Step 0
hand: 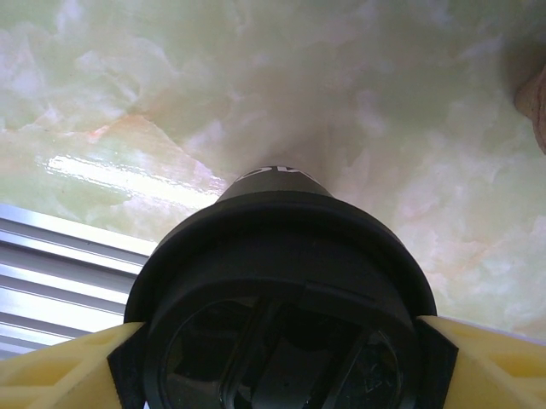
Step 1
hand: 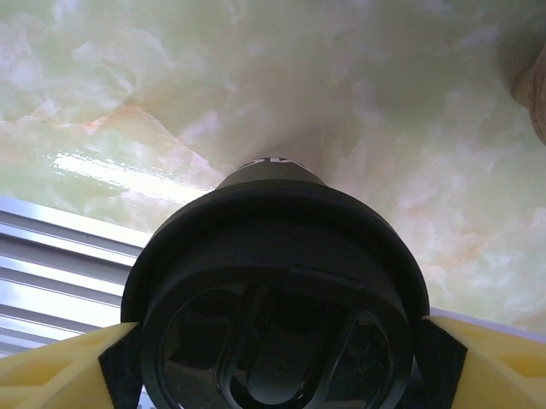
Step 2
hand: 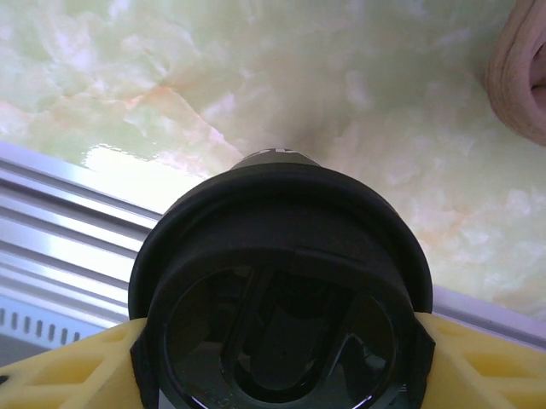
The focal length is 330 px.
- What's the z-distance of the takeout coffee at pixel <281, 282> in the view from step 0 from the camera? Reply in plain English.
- From the lens, the takeout coffee at pixel <281, 282> in the view from step 0 is about 70 mm away.
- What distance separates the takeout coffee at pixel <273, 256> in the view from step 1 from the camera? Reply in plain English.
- Seen from the camera, the takeout coffee at pixel <273, 256> in the view from step 1 lies at a depth of 78 mm.
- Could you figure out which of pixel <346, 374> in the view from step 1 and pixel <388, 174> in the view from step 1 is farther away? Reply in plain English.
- Between pixel <346, 374> in the view from step 1 and pixel <388, 174> in the view from step 1, the more distant from the lens is pixel <388, 174> in the view from step 1.
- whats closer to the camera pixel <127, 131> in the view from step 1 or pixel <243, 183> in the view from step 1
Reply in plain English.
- Depth-wise, of pixel <127, 131> in the view from step 1 and pixel <243, 183> in the view from step 1, the nearer is pixel <243, 183> in the view from step 1.
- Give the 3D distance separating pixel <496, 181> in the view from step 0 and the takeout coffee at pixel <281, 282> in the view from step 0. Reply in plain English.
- Measured point to point, pixel <496, 181> in the view from step 0 and the takeout coffee at pixel <281, 282> in the view from step 0 are 182 mm apart.
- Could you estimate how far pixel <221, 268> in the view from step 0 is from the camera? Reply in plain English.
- Pixel <221, 268> in the view from step 0 appears at a camera distance of 75 mm.
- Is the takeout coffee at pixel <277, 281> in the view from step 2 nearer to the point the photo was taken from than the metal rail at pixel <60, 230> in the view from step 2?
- Yes
